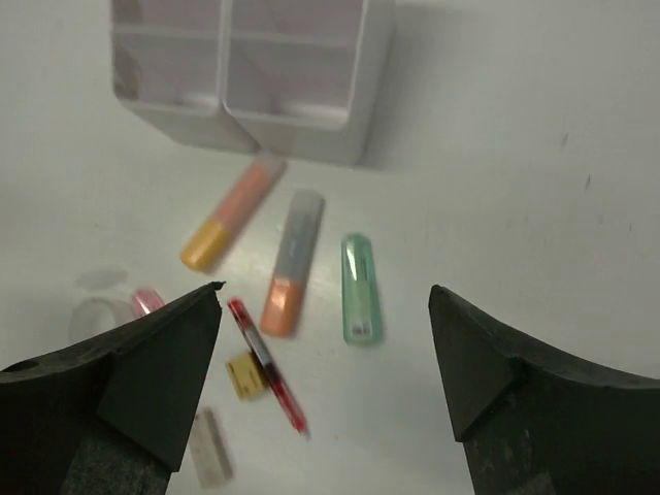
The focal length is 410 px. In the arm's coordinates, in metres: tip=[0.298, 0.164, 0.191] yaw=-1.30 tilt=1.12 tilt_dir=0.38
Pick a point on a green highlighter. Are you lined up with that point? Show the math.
Green highlighter: at (363, 324)
Spot straight below the gripper: (377, 320)
Error right in the picture ≈ -0.009 m
Error up in the picture ≈ -0.003 m
Picture right, in the arm's axes = (cos(yaw), sin(yaw)) = (cos(-1.30), sin(-1.30)) = (0.267, -0.964)
Picture up, in the arm's axes = (-sin(yaw), cos(yaw)) = (0.964, 0.267)
Move = error right * picture right + error up * picture up = -0.009 * (0.267, -0.964) + (-0.003) * (0.964, 0.267) = (-0.005, 0.008) m
Goal = tip + move = (0.298, 0.164) + (-0.005, 0.008) = (0.293, 0.172) m
Distance to move = sqrt((-0.005)^2 + 0.008^2) = 0.009 m
Lined up (within 0.02 m)? 0.009 < 0.02, so yes
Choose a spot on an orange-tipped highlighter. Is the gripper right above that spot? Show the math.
Orange-tipped highlighter: at (283, 304)
Spot straight below the gripper: (377, 320)
Error right in the picture ≈ -0.071 m
Error up in the picture ≈ 0.011 m
Picture right, in the arm's axes = (cos(yaw), sin(yaw)) = (cos(-1.30), sin(-1.30)) = (0.267, -0.964)
Picture up, in the arm's axes = (-sin(yaw), cos(yaw)) = (0.964, 0.267)
Move = error right * picture right + error up * picture up = -0.071 * (0.267, -0.964) + 0.011 * (0.964, 0.267) = (-0.008, 0.071) m
Goal = tip + move = (0.298, 0.164) + (-0.008, 0.071) = (0.290, 0.235) m
Distance to move = sqrt((-0.008)^2 + 0.071^2) = 0.071 m
Lined up (within 0.02 m)? 0.071 >= 0.02, so no
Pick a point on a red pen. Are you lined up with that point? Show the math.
Red pen: at (237, 308)
Spot straight below the gripper: (377, 320)
Error right in the picture ≈ -0.112 m
Error up in the picture ≈ 0.009 m
Picture right, in the arm's axes = (cos(yaw), sin(yaw)) = (cos(-1.30), sin(-1.30)) = (0.267, -0.964)
Picture up, in the arm's axes = (-sin(yaw), cos(yaw)) = (0.964, 0.267)
Move = error right * picture right + error up * picture up = -0.112 * (0.267, -0.964) + 0.009 * (0.964, 0.267) = (-0.021, 0.110) m
Goal = tip + move = (0.298, 0.164) + (-0.021, 0.110) = (0.277, 0.274) m
Distance to move = sqrt((-0.021)^2 + 0.110^2) = 0.112 m
Lined up (within 0.02 m)? 0.112 >= 0.02, so no
